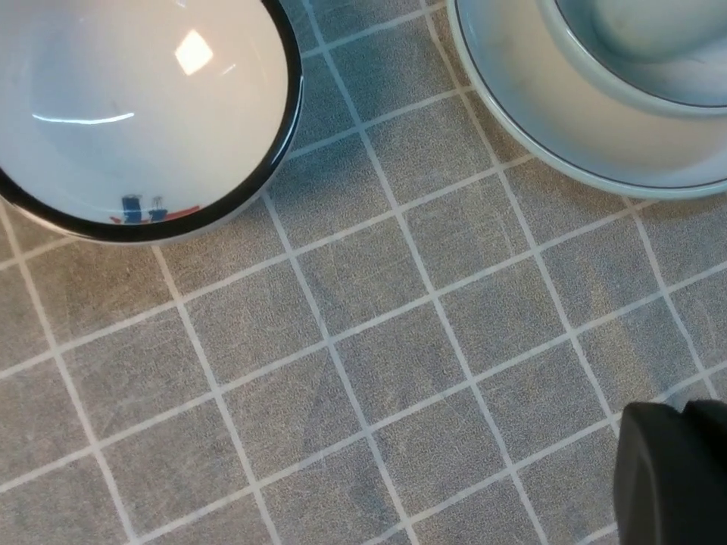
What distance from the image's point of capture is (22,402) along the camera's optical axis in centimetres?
26.9

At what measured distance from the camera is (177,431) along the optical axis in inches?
10.65

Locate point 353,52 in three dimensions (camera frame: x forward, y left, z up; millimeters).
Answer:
(298, 4, 95)

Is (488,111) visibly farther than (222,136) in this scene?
Yes

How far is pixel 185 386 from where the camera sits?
27.4cm

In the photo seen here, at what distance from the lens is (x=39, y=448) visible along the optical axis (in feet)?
0.88

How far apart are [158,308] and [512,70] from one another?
176 millimetres

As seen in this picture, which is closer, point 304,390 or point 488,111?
point 304,390

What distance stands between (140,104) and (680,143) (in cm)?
22.0

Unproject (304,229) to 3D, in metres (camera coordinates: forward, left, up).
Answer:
(0.286, 0.025, 0.018)

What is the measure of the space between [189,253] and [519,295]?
0.450ft

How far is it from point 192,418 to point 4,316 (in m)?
0.08

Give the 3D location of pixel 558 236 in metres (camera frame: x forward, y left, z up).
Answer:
(0.291, -0.084, 0.016)

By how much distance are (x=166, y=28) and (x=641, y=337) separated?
22.8 cm

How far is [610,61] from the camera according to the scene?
277mm

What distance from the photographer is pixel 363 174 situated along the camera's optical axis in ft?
0.95

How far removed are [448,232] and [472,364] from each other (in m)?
0.06

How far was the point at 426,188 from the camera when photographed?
0.29m

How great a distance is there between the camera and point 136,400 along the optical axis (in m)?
0.27

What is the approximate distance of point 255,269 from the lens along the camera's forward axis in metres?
0.28
